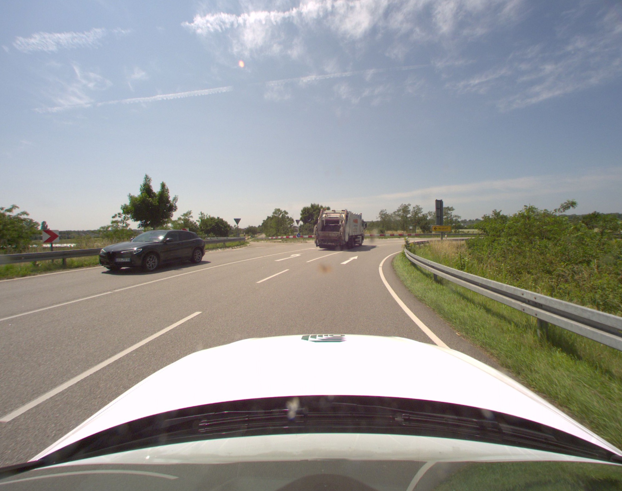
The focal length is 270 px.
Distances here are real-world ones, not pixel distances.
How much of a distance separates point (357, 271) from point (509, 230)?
6.64 meters

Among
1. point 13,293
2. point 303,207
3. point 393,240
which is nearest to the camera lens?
point 13,293

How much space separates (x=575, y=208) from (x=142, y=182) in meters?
32.5

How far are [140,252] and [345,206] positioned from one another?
16.1m

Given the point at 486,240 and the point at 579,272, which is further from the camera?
the point at 486,240

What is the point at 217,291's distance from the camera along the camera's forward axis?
709 cm

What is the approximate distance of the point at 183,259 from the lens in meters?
12.4

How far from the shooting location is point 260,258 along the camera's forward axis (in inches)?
627

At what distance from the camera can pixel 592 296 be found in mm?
5420

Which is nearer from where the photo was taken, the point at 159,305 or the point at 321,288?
the point at 159,305

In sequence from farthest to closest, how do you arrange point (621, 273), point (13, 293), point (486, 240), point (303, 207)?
point (303, 207), point (486, 240), point (13, 293), point (621, 273)

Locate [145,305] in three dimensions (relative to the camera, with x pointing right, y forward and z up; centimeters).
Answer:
(-354, 589, -127)

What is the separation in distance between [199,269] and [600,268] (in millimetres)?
12836

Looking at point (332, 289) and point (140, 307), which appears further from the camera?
point (332, 289)

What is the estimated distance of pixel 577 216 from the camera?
6276 cm

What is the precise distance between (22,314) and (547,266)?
12.3 meters

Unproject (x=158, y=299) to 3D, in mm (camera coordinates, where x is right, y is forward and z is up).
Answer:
(-3486, 6302, -1222)

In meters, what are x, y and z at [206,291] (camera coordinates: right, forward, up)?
(-2.74, 7.20, -1.19)

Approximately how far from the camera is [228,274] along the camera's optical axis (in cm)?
999

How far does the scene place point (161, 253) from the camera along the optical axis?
36.6ft

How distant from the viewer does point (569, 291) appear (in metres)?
5.78

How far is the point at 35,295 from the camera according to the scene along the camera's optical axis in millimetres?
6852

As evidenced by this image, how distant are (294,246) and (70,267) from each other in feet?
56.6
